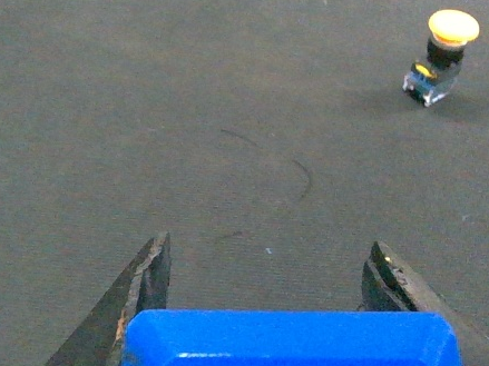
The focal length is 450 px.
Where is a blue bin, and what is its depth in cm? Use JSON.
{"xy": [191, 362], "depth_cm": 5.7}
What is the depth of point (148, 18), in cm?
52.9
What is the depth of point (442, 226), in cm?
33.2
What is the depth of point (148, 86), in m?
0.445
